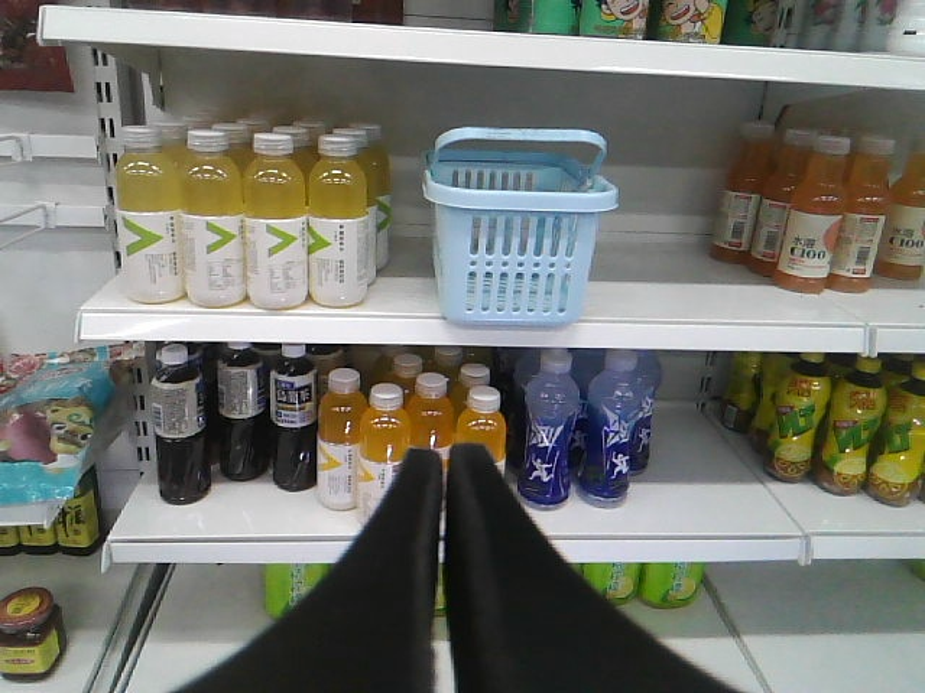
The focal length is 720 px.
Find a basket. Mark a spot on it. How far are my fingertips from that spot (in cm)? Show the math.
Where the fingertips would meet: at (447, 499), depth ≈ 12.0 cm
Basket: at (515, 212), depth ≈ 71.7 cm
Forward = object depth - fingertip depth = 71.7 - 12.0 = 59.7 cm
Right of the fingertips ≈ 6.9 cm
Down from the fingertips ≈ -13.7 cm
Total distance = √(forward² + right² + down²) = √(59.7² + 6.9² + (-13.7)²) = 61.6 cm
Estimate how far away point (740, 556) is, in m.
0.954
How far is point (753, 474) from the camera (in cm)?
108.9
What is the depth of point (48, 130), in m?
1.019
